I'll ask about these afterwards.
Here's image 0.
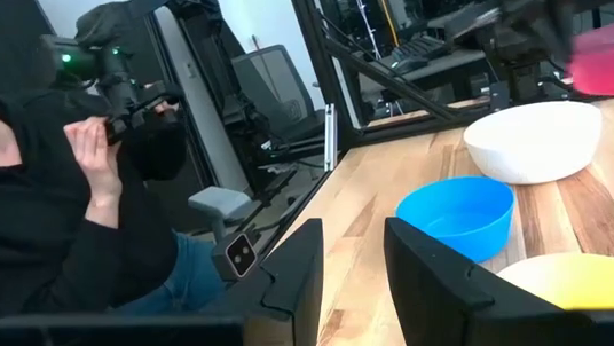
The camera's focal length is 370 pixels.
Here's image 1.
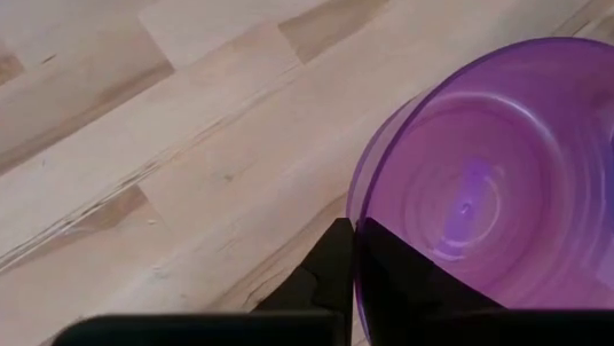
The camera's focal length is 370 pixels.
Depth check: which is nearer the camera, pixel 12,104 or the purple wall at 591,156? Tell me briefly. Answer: Going with the purple wall at 591,156.
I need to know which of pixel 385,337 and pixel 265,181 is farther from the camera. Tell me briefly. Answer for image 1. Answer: It's pixel 265,181.
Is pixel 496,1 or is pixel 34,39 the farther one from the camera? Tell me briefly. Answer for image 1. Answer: I'd go with pixel 496,1.
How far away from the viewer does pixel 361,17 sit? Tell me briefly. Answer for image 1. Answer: Pixel 361,17 sits about 256 millimeters away.
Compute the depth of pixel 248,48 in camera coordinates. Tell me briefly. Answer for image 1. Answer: Depth: 240 millimeters.
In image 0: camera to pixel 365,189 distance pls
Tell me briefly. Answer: It's roughly 631 millimeters from the lens.
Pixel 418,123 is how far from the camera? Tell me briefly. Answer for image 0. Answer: The depth is 815 millimeters.
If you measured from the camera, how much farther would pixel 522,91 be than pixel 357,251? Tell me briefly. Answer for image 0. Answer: Just about 231 millimeters.
